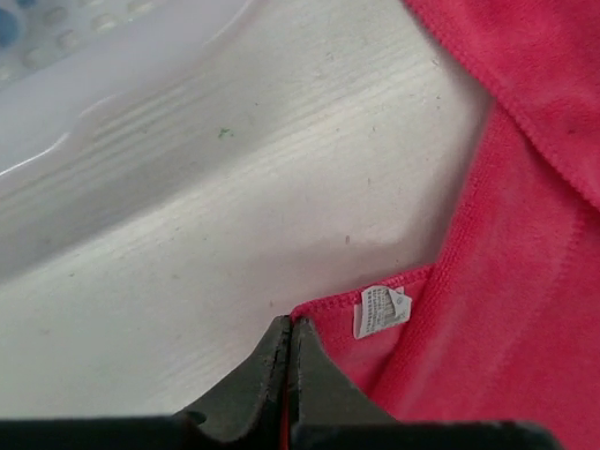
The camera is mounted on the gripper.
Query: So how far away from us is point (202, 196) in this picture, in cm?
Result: about 20 cm
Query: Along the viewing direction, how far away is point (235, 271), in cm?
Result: about 20 cm
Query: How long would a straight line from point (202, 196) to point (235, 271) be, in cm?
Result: about 4 cm
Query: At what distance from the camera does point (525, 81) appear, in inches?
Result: about 8 in
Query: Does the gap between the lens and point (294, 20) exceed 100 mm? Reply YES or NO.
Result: YES
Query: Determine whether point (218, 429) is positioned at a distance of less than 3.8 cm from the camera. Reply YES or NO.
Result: NO
